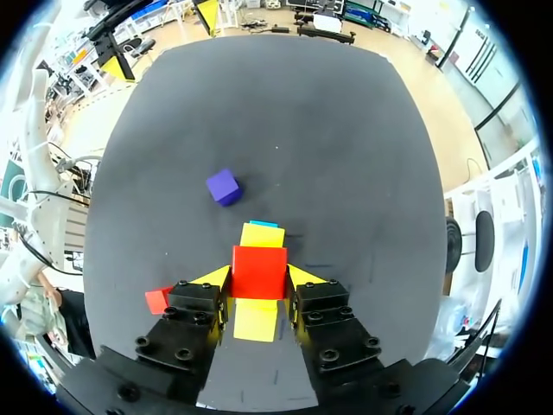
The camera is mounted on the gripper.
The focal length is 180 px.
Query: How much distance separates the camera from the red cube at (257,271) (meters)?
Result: 0.099 metres
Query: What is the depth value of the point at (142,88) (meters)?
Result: 0.304 metres
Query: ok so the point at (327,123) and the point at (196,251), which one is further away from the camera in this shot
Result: the point at (327,123)
